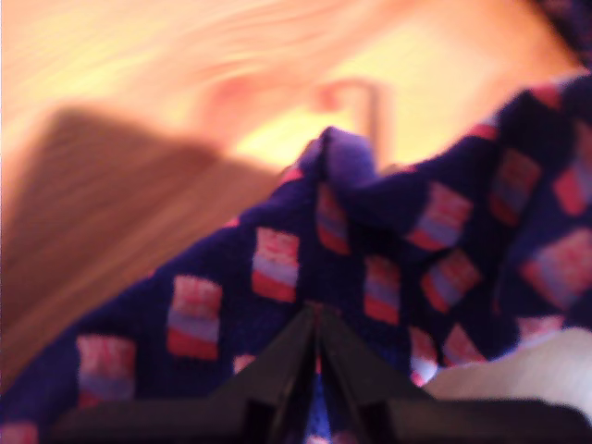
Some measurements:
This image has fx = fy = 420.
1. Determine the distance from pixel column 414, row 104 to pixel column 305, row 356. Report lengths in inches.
about 5 in
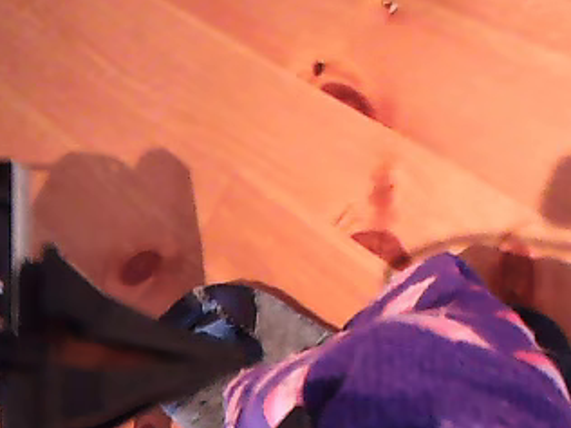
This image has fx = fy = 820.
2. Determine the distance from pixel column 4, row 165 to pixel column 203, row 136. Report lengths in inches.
about 4 in
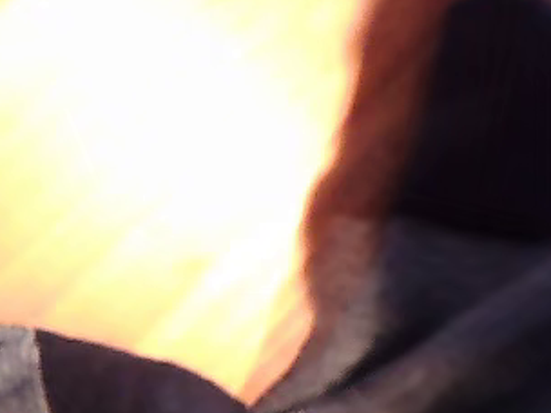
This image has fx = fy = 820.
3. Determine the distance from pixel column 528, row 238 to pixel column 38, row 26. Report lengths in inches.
about 3 in
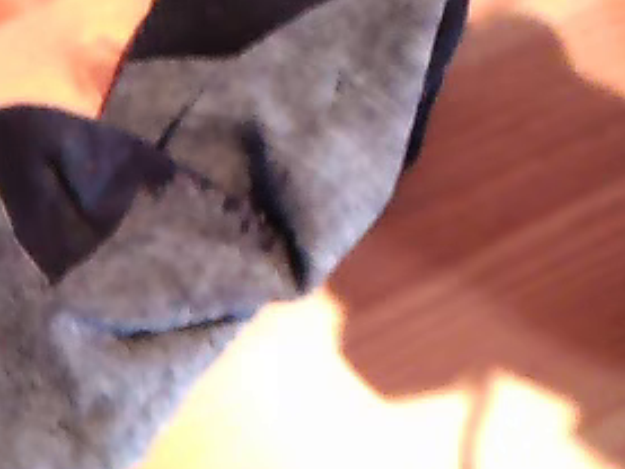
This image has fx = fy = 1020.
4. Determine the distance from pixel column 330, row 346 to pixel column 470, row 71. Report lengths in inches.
about 3 in
